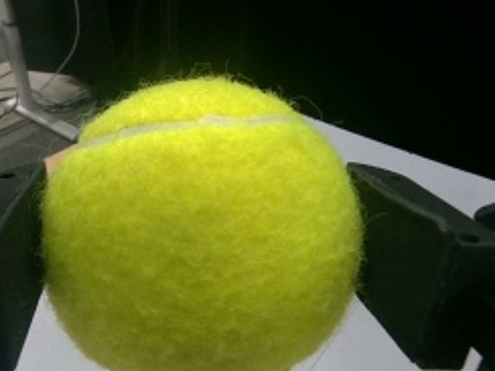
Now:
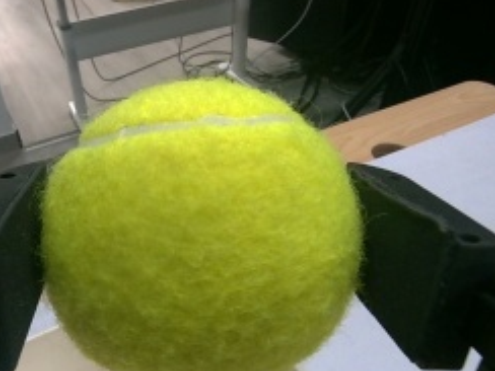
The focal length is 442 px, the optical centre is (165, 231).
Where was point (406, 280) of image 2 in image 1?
on the gripper
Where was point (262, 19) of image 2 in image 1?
[38, 51]
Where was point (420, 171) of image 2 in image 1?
hidden
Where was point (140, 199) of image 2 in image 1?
moved
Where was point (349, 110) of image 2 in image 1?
hidden
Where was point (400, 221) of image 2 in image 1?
on the gripper
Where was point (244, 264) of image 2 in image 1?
moved
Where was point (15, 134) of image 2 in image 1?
out of view
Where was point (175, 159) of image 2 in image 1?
moved
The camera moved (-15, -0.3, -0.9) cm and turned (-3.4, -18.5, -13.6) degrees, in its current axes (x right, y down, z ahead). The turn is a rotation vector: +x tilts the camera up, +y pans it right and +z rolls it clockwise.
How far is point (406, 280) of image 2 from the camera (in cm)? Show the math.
In image 1: it moves with the camera, so can't triangulate
Depth ≈ 8.8 cm
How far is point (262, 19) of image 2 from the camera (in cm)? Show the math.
In image 1: (38, 51)
Lens distortion: small
Without the rotation = (38, 51) rotated by (3.4, 18.5, 13.6) degrees = (230, 16)
Disparity in x = 230 - 262 = -32 px
Pixels from centre = 230 - 165 = 65 px
Depth = (focal length × move right - pixels from centre × move ahead) / disparity = (442 × (-15) - 65 × (-0.9)) / (-32) = (-6630 - (-58.5)) / (-32) = -6571.5 / (-32) = 205.4 cm
